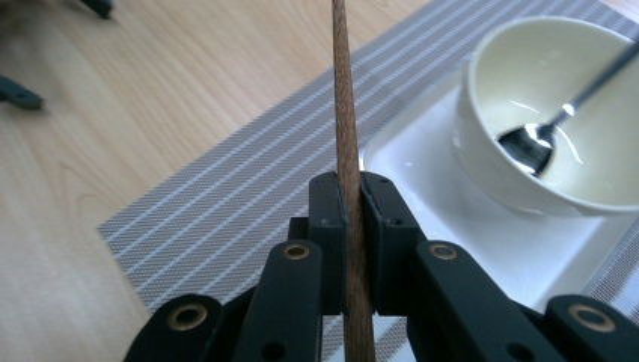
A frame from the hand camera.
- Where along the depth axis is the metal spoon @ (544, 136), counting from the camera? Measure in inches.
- 7.9 inches
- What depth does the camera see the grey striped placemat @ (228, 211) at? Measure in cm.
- 21.3 centimeters
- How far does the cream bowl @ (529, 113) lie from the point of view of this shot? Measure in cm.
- 23.3 centimeters
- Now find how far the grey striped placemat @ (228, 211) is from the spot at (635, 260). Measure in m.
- 0.265 meters
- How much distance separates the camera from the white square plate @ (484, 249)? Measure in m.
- 0.207 meters
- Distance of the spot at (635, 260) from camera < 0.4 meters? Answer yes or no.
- yes
